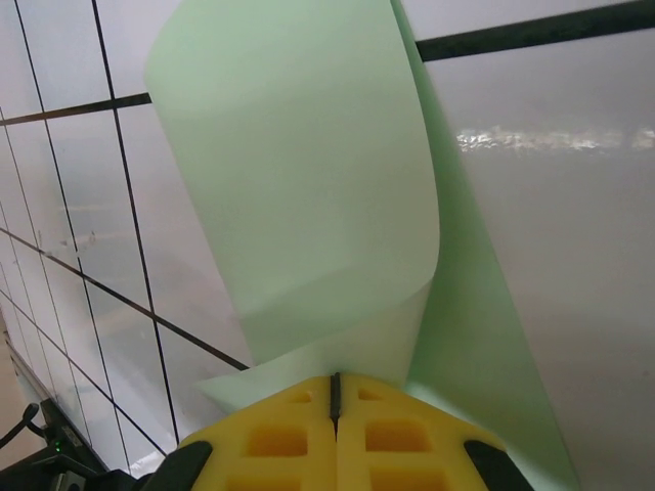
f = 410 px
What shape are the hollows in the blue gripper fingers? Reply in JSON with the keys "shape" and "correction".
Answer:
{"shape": "roughly rectangular", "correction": "The gripper fingers are yellow, not blue."}
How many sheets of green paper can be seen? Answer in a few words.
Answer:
At least one
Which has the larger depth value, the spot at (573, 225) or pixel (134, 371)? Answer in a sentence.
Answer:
As for the spot at (573, 225) and pixel (134, 371), the farther away is pixel (134, 371).
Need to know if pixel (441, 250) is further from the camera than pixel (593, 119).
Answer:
Yes.
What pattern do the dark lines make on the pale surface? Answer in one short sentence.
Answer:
They form a grid, like the gaps between tiles.
